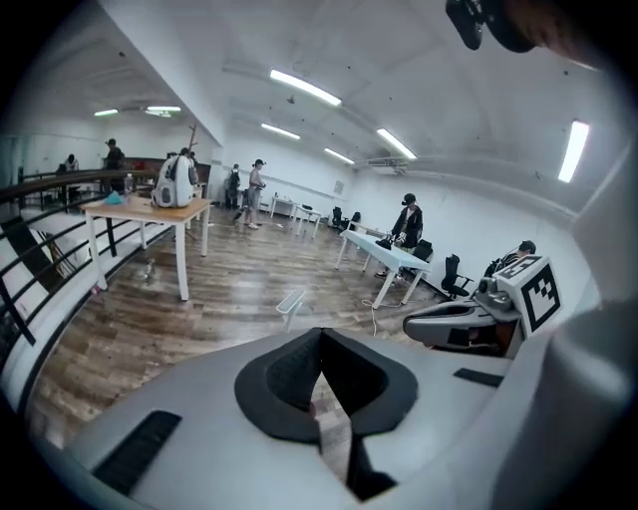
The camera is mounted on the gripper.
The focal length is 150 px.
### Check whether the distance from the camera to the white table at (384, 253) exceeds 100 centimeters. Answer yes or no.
Yes.

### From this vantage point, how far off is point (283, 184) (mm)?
Roughly 5960 millimeters from the viewpoint.

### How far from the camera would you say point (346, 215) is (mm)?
About 7453 millimeters from the camera.

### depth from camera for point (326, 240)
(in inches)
Roughly 189.0 inches.

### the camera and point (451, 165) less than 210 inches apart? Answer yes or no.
Yes.

